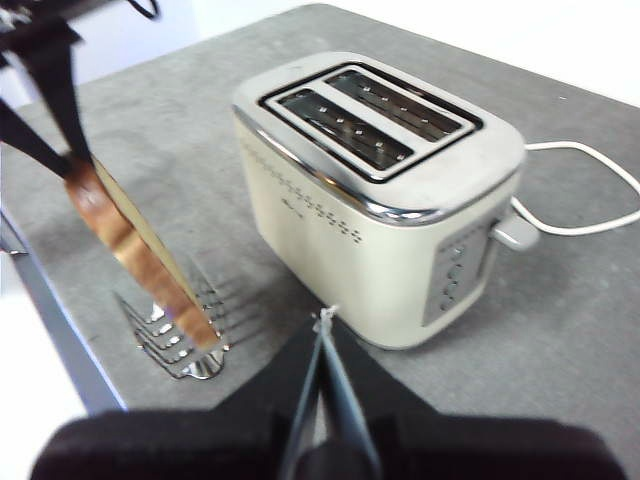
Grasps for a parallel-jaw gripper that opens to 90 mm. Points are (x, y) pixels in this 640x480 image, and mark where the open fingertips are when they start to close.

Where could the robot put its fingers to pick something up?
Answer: [[187, 291], [216, 276]]

